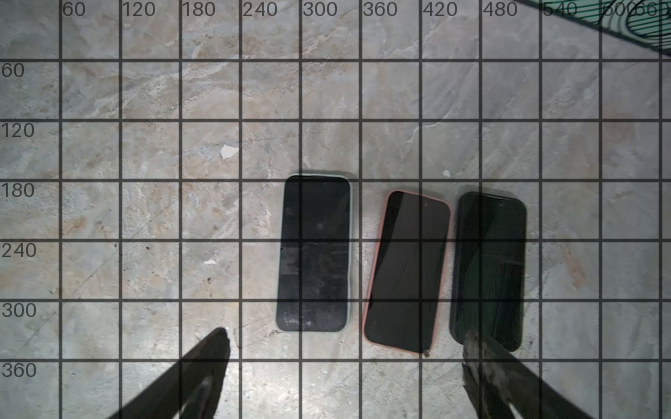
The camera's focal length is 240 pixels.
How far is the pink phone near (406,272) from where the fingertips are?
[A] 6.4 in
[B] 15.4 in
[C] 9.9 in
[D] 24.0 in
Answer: A
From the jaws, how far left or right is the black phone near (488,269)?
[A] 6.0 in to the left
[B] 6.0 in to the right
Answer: B
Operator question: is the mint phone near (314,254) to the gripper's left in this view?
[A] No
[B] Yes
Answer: B
